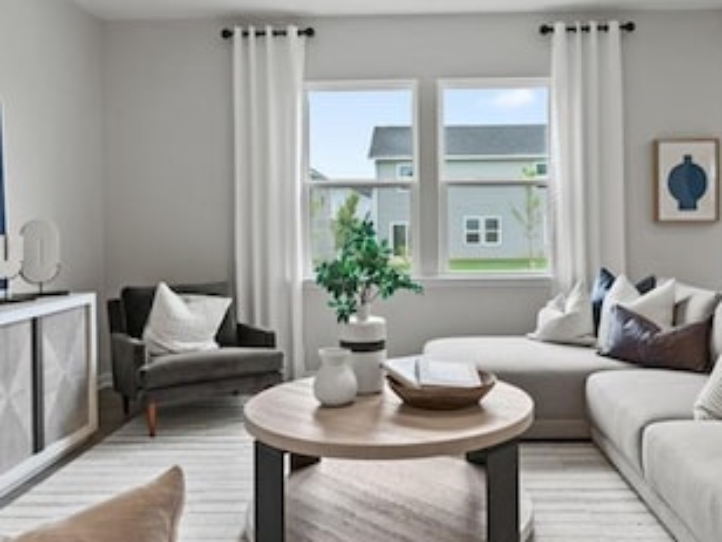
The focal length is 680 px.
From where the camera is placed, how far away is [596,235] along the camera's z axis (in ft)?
15.1

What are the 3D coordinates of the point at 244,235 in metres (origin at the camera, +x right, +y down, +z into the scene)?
(-0.80, -0.26, 4.86)

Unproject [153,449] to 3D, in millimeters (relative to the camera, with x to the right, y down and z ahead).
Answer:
(-1053, 907, 3677)

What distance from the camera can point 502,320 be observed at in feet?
15.8

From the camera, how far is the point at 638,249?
4.68m

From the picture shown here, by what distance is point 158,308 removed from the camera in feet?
13.9

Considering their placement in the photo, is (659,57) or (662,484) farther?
(659,57)

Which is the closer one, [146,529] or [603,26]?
[146,529]

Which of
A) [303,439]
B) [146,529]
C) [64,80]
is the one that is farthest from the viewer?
[64,80]

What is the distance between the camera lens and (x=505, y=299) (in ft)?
15.7

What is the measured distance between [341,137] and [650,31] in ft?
7.58

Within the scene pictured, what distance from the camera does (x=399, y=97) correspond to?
4.83 meters

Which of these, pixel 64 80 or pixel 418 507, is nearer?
pixel 418 507

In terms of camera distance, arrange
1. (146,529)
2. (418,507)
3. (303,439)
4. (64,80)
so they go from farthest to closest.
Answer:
(64,80) → (418,507) → (303,439) → (146,529)

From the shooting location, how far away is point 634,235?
15.3 feet

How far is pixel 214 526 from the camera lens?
8.86 feet

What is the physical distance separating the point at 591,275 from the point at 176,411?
2852 millimetres

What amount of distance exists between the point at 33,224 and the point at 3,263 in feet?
0.81

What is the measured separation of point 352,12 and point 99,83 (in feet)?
6.18

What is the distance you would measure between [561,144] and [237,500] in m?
3.10

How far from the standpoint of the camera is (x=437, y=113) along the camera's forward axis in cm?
477

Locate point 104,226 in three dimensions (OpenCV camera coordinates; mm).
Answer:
(-1832, -337, 5078)

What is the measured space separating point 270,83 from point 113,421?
2.40 metres
